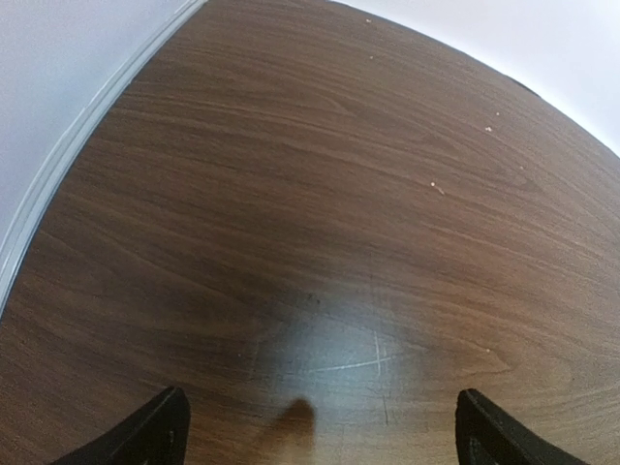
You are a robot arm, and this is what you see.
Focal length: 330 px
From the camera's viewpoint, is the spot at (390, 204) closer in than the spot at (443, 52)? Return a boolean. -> True
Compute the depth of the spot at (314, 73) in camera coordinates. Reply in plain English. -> The estimated depth of the spot at (314, 73) from the camera is 28.3cm.
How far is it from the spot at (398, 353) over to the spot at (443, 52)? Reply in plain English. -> The distance from the spot at (398, 353) to the spot at (443, 52) is 39.8cm.
